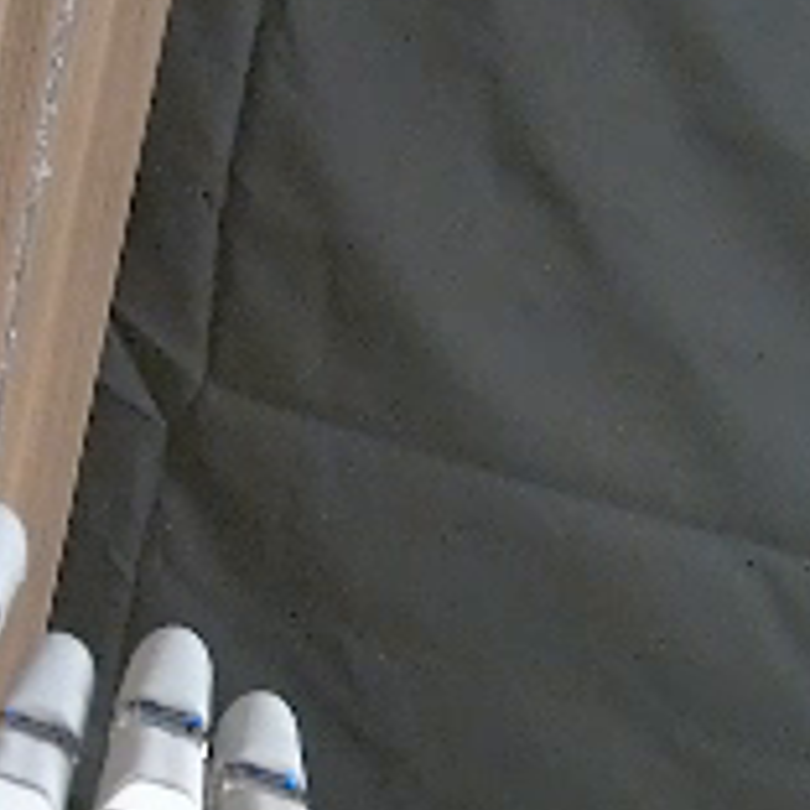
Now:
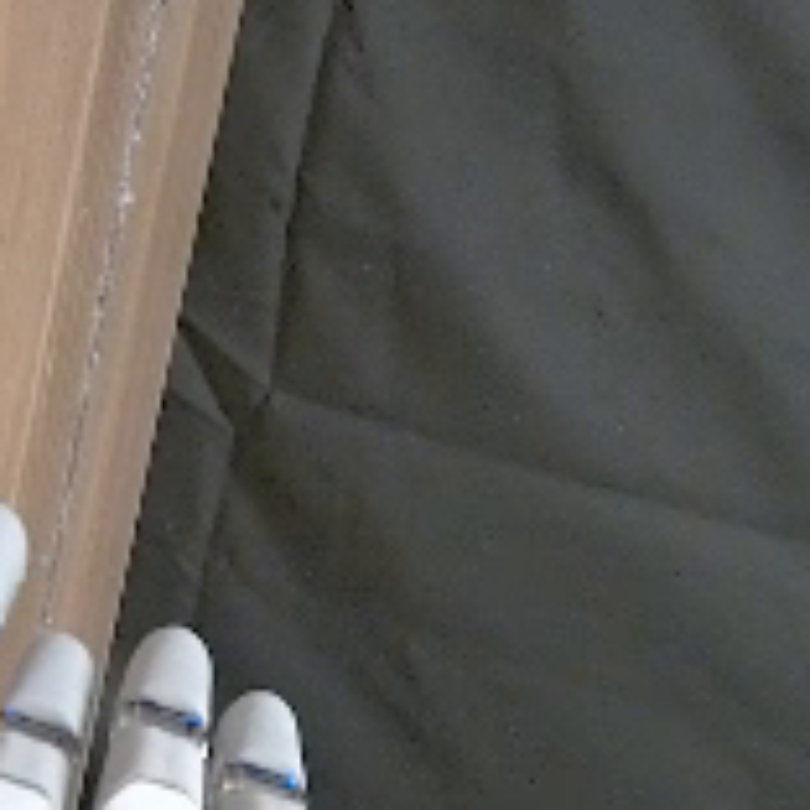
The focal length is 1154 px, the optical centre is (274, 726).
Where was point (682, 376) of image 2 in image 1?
[615, 374]
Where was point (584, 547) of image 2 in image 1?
[521, 545]
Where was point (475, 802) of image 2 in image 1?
[415, 803]
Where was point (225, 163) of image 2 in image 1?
[155, 157]
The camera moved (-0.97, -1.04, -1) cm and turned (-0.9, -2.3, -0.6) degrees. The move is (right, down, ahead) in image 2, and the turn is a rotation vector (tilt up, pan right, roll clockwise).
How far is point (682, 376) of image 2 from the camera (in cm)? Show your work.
Same point in image 1: (615, 374)
Lens distortion: small, but non-square pixels can throw off triangulation
Estimated depth: about 69.5 cm
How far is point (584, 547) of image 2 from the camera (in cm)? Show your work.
Same point in image 1: (521, 545)
Lens distortion: small, but non-square pixels can throw off triangulation
Estimated depth: about 71.6 cm
